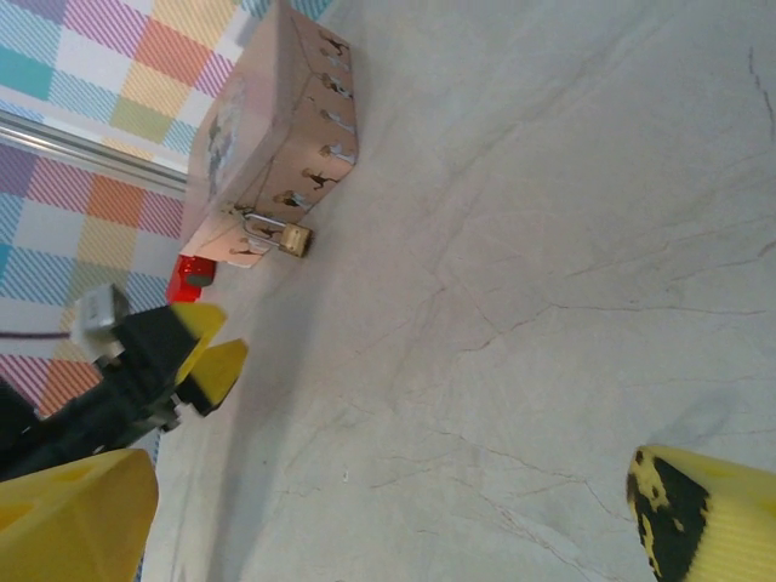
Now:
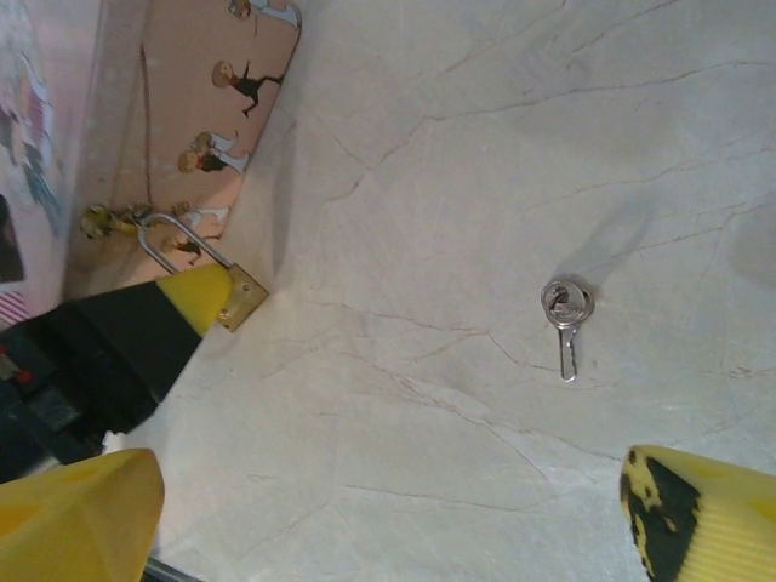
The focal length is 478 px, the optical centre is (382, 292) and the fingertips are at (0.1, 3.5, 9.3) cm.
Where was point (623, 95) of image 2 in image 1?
[708, 317]
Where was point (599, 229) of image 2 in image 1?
[687, 413]
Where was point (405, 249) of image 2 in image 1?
[522, 400]
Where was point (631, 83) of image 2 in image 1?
[714, 310]
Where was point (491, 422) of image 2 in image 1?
[582, 564]
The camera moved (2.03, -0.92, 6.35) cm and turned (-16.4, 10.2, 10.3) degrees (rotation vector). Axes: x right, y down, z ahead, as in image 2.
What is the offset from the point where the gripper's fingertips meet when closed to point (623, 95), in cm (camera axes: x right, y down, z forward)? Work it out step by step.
In image 1: (708, 317)
Lens distortion: small
Without the rotation = (708, 317) rotated by (16.4, -10.2, -10.3) degrees = (593, 134)
Shift in y = 134 - 95 = 39 px
Pixels from centre = 134 - 292 = -158 px
Depth = (focal length × move down - pixels from centre × move ahead) / shift = (478 × (-0.92) - (-158) × 6.35) / 39 = (-439.76 - (-1003.3)) / 39 = 563.54 / 39 = 14.4 cm
Right of the camera ≈ 7.4 cm
Down from the camera ≈ -6.0 cm
From the fingertips = (right, down, depth) - fingertips = (7.4, -6.0, 14.4) - (0.1, 3.5, 9.3) = (7.3, -9.5, 5.1) cm
Between the fingers? no
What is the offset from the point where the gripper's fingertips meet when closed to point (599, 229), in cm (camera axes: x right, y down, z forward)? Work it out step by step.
In image 1: (687, 413)
Lens distortion: small, but the shift is too small to rely on once the turn is undone
Depth ≈ 14.9 cm
Right of the camera = (x - centre x) × depth / focal length = (599 - 382) × 14.9 / 478 = 6.8 cm
Down from the camera = (y - centre y) × depth / focal length = (229 - 292) × 14.9 / 478 = -2.0 cm
From the fingertips = (right, down, depth) - fingertips = (6.8, -2.0, 14.9) - (0.1, 3.5, 9.3) = (6.7, -5.5, 5.6) cm
Between the fingers? no
